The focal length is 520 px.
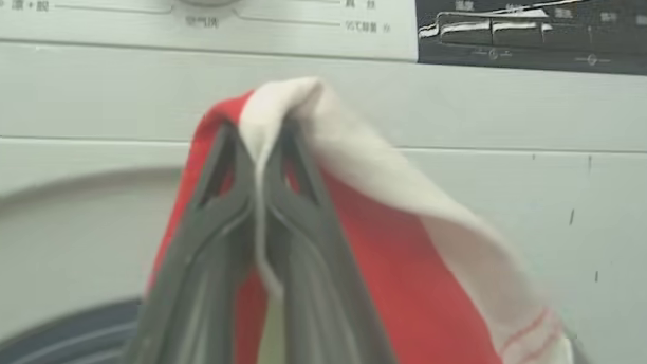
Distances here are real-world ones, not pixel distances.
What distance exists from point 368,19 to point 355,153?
0.147 m

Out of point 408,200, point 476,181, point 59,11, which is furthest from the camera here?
point 476,181

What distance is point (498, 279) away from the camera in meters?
0.114

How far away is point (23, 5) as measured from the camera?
0.633 ft

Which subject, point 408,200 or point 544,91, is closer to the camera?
point 408,200

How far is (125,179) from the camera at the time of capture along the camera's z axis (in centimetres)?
21.6

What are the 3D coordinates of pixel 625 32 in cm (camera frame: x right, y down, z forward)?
(15.2, -7.5, 26.8)

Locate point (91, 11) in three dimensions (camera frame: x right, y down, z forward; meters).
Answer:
(-0.096, -0.070, 0.200)

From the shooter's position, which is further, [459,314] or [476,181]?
[476,181]

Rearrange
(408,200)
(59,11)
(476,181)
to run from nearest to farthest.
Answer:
(408,200), (59,11), (476,181)

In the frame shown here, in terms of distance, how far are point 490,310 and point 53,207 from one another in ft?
0.594

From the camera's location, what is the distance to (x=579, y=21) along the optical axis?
26.1cm

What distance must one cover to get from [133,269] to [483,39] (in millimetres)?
192

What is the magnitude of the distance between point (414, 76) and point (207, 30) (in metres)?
0.096

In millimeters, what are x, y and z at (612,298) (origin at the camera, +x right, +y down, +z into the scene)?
(140, 56, 279)

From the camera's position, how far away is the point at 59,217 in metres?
0.220

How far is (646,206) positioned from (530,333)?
7.70 inches

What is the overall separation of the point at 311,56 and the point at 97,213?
0.379ft

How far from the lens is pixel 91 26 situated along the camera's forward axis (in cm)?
20.1

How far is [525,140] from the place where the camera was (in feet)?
0.838

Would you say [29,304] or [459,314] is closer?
[459,314]

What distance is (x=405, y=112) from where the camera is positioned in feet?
0.782

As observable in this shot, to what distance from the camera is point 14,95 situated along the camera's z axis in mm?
197
